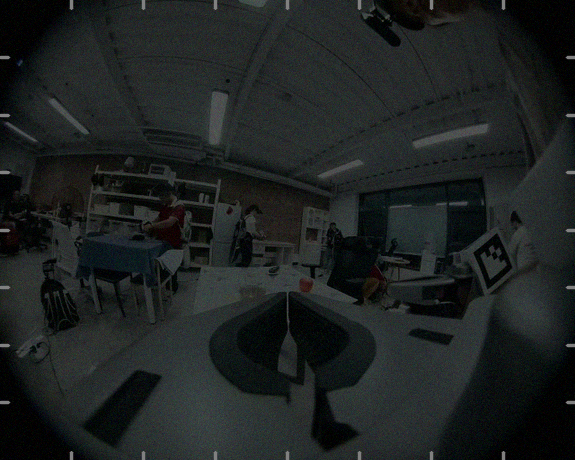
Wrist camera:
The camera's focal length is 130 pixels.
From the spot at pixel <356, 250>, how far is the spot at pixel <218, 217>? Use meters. 2.57
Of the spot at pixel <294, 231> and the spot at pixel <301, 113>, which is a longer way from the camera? spot at pixel <294, 231>
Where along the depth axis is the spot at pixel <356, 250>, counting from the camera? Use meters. 1.41
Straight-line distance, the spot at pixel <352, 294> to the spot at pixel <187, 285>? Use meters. 2.45
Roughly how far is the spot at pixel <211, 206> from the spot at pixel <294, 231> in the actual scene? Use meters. 2.59
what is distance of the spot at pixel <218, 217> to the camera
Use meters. 2.67
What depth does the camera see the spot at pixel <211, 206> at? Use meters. 2.61
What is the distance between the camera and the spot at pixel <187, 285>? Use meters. 1.88
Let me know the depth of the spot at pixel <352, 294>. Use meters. 1.26
